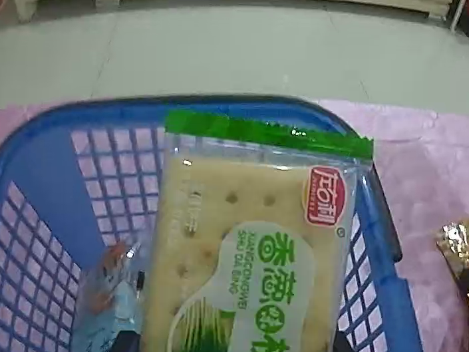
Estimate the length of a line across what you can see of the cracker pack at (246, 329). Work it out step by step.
Real size ≈ 5.1 cm
Edges: (144, 314), (331, 343)
Apparent size = √((331 - 144)² + (343 - 314)²) = 189 px
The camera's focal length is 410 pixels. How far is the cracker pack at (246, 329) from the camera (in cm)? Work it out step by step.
Depth = focal length · real size / apparent size = 410 · 5.1 / 189 = 11.1 cm
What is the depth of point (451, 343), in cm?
25.4
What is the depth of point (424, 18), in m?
1.35
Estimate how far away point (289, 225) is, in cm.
10.9
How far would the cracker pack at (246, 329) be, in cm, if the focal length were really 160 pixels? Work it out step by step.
Depth = focal length · real size / apparent size = 160 · 5.1 / 189 = 4.3 cm
